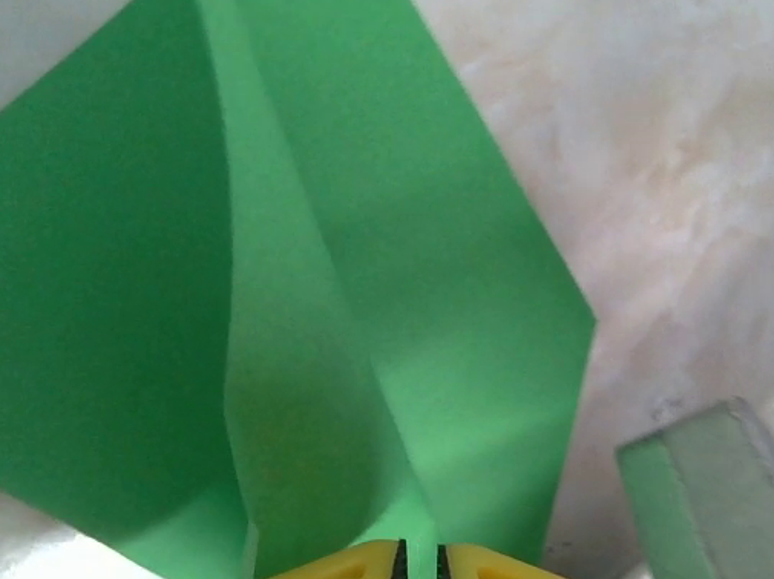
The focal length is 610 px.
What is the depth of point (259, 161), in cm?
9.5
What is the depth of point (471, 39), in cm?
11.1
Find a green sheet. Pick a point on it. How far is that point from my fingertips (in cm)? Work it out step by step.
Where the fingertips would meet: pixel (424, 571), depth ≈ 9.4 cm
Green sheet: pixel (247, 250), depth ≈ 9.7 cm
Ahead = object depth - fingertip depth = 9.7 - 9.4 = 0.3 cm
Right of the fingertips ≈ -2.8 cm
Down from the fingertips ≈ -5.0 cm
Total distance = √(ahead² + right² + down²) = √(0.3² + (-2.8)² + (-5.0)²) = 5.7 cm
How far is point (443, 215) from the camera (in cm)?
11.7
